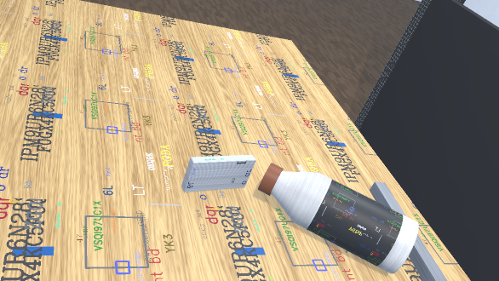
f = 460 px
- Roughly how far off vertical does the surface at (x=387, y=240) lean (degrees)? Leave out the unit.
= 33
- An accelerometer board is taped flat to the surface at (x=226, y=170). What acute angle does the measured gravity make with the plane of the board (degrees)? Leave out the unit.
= 0
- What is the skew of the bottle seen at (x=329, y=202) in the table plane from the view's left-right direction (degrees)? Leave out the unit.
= 21
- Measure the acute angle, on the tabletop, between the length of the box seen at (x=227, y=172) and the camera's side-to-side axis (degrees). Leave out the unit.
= 26
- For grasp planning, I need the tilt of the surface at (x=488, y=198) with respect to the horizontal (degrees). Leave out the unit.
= 90
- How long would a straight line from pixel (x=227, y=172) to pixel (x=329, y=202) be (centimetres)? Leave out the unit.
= 10.0
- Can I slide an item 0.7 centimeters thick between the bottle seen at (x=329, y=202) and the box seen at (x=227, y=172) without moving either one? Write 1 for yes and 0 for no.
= 1
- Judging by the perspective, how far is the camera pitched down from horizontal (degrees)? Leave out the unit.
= 32
